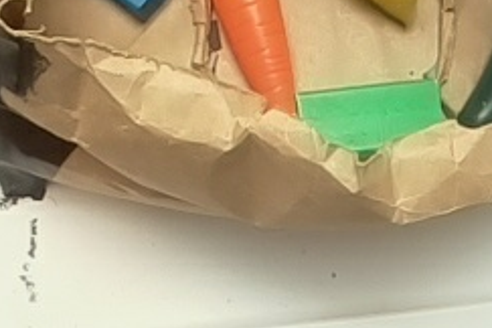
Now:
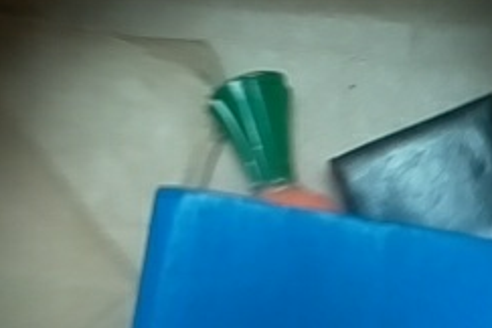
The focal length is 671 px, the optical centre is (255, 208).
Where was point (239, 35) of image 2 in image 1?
out of view
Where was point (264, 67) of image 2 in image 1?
out of view
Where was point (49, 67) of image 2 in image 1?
out of view
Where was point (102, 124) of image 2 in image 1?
out of view
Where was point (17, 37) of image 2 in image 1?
out of view
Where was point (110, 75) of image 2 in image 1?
out of view
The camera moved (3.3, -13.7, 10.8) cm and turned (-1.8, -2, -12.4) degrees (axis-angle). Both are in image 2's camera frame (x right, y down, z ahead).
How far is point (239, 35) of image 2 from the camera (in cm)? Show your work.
Match in image 1: out of view, so can't triangulate
Estimated depth ≈ 19.7 cm
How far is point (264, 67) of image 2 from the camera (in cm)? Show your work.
Match in image 1: out of view, so can't triangulate
Estimated depth ≈ 19.7 cm
